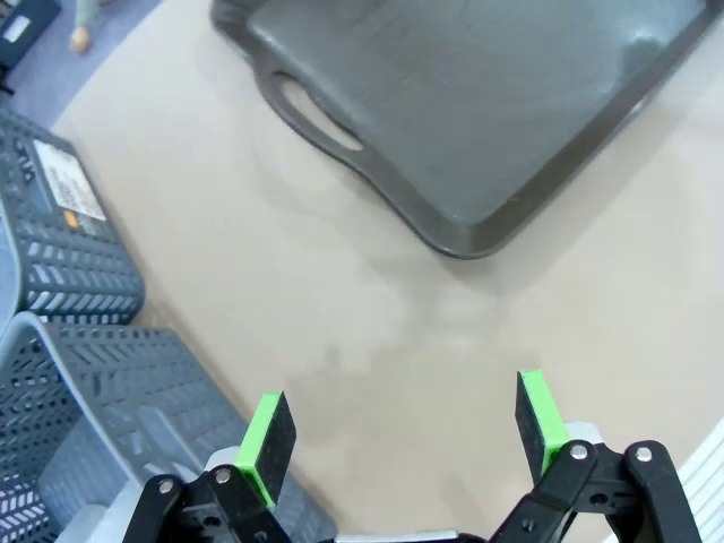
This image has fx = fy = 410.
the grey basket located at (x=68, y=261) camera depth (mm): 204
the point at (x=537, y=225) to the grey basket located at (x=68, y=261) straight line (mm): 291
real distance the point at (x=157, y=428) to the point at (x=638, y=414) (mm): 293
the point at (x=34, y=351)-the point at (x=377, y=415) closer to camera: point at (x=34, y=351)
